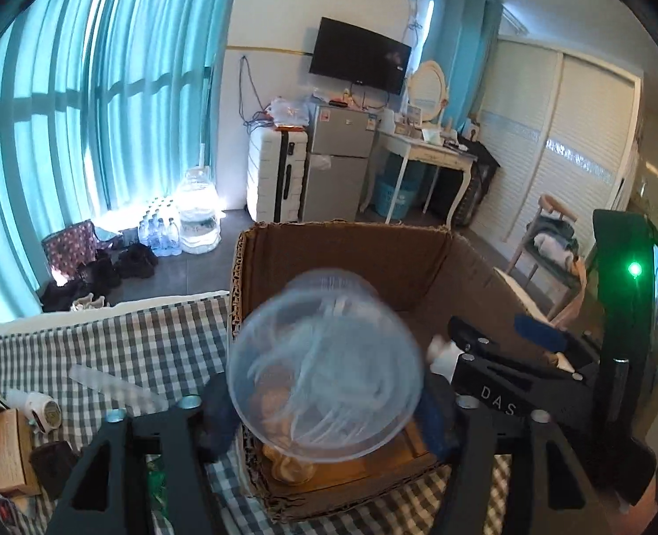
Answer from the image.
The spot at pixel (308, 100) is how far from the camera? Answer: 1.44 m.
delta depth the spot at pixel (155, 170) vs the spot at pixel (94, 245)? Answer: 0.41 m.
What is the depth value of the spot at pixel (113, 268)? Answer: 1.05 m.
the spot at pixel (540, 297) or the spot at pixel (181, 202) nearer to camera Answer: The spot at pixel (181, 202).
